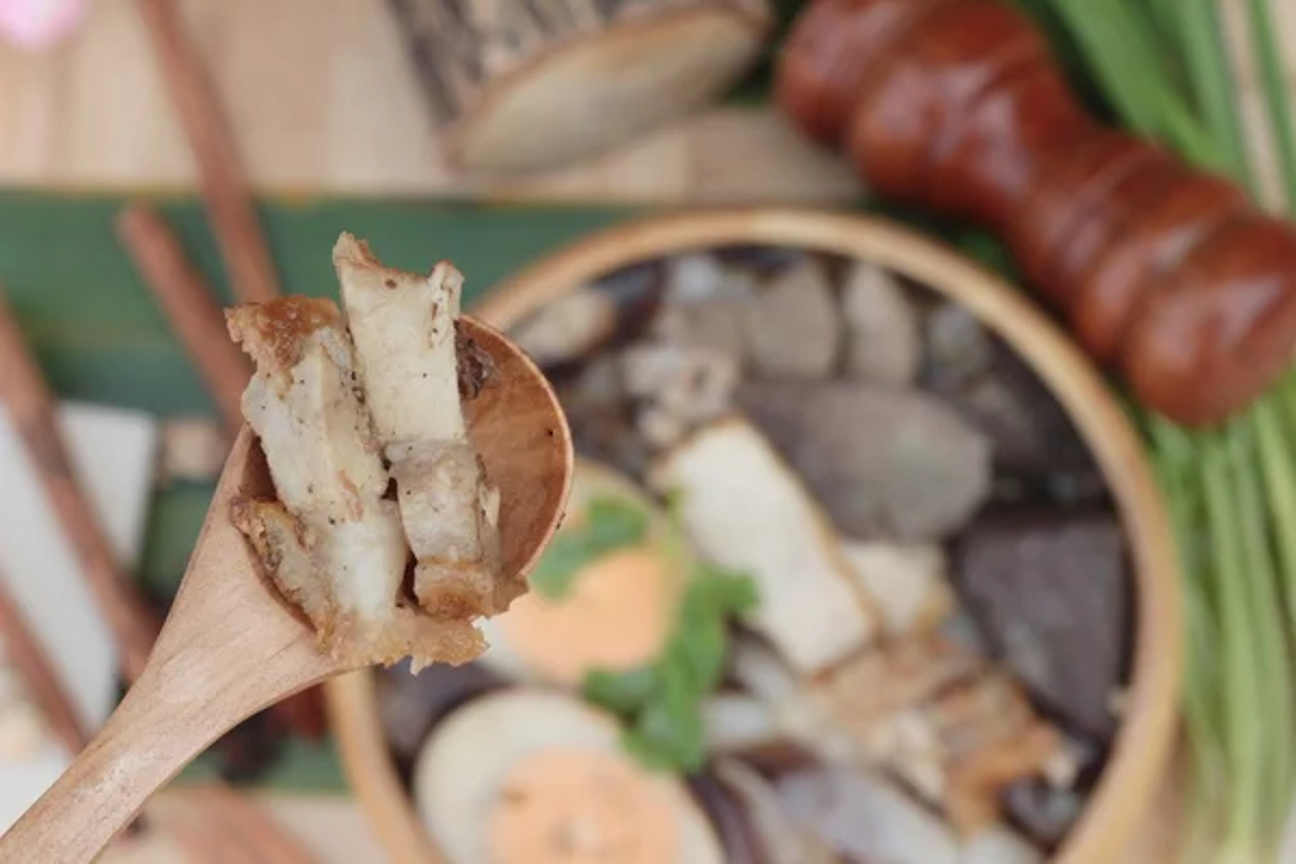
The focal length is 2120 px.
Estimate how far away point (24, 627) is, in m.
0.380
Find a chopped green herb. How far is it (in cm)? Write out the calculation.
Pixel: (677, 677)
Edge pixels: (636, 757), (731, 573)
Size in pixels = sqrt((731 - 636)^2 + (757 - 573)^2) = 207 px
Real size: about 3.5 cm
Depth = focal length * real size / size in pixels = 2120 * 3.5 / 207 = 35.8 cm
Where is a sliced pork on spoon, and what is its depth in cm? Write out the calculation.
Pixel: (424, 428)
Edge pixels: (363, 243), (476, 614)
Size in pixels = sqrt((476 - 363)^2 + (614 - 243)^2) = 388 px
Real size: about 4.8 cm
Depth = focal length * real size / size in pixels = 2120 * 4.8 / 388 = 26.2 cm
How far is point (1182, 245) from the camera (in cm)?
35.8
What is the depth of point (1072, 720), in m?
0.362
